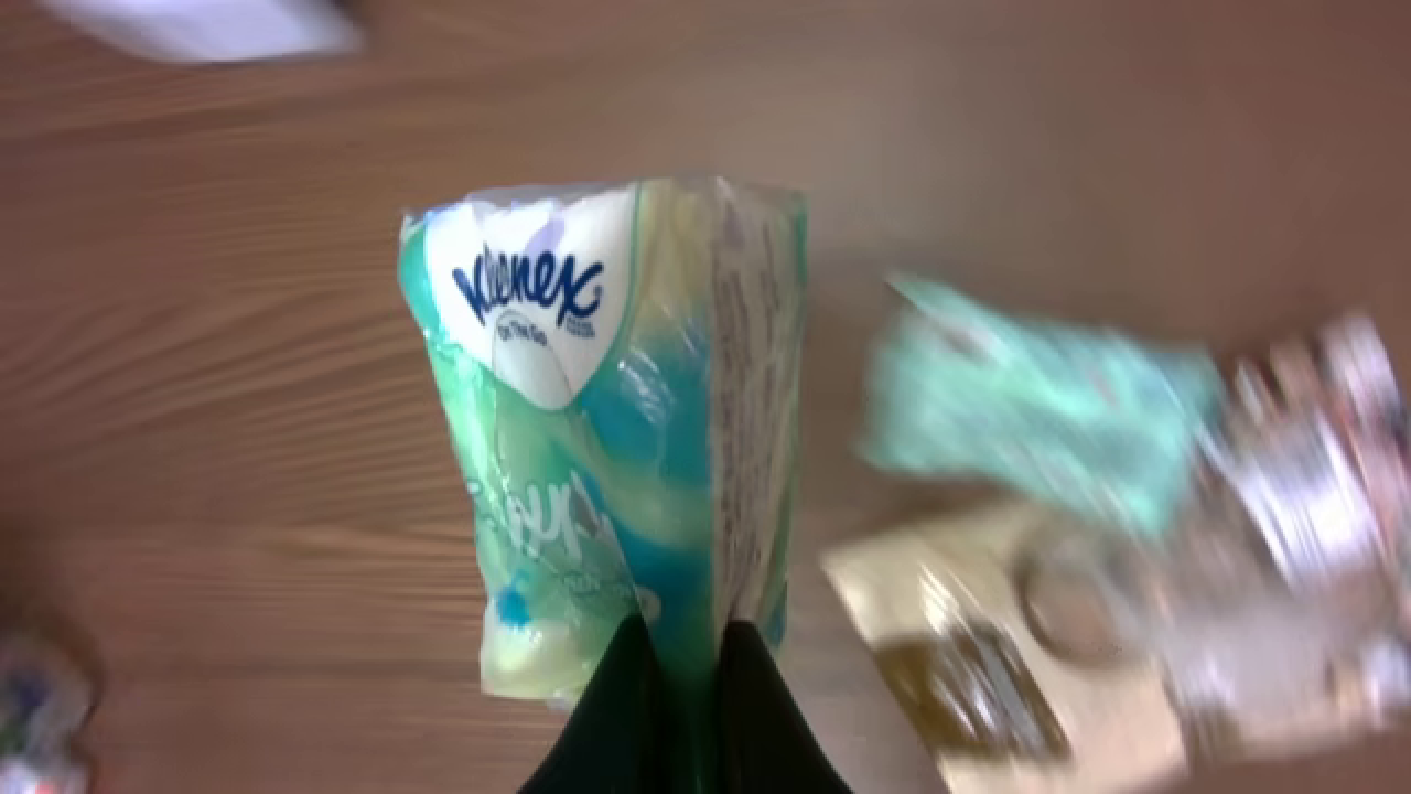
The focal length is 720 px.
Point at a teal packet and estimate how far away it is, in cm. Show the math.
Position in the image: (1050, 406)
Endpoints: (1019, 487), (1061, 325)
Apparent span = √((1061 - 1019)² + (487 - 325)²) = 167 px
True span ≈ 6.7 cm
Distance = focal length × true span / apparent span = 720 × 6.7 / 167 = 28.9 cm
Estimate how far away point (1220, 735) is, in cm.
29.3
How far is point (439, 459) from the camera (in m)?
0.348
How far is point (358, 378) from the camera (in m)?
0.348
